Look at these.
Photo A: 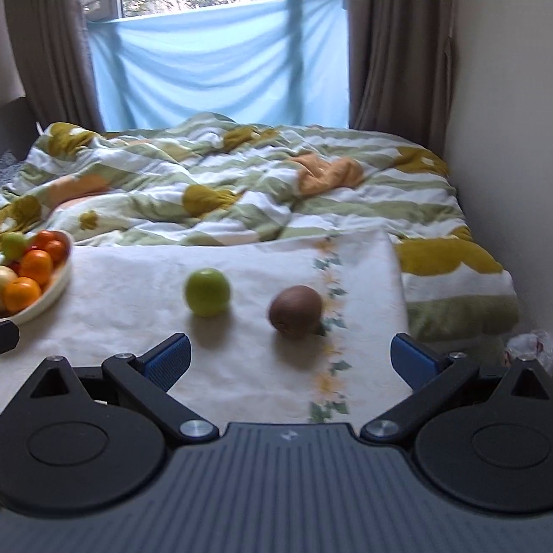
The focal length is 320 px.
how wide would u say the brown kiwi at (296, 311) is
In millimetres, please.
54

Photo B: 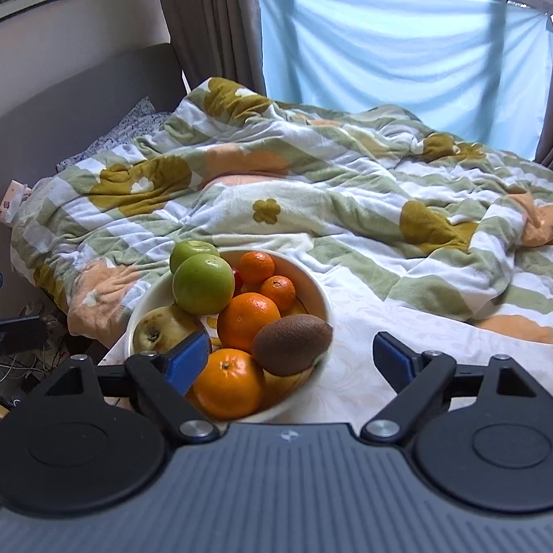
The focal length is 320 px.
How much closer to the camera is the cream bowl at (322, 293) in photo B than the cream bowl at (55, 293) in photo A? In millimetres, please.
58

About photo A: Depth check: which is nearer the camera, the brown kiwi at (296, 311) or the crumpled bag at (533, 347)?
brown kiwi

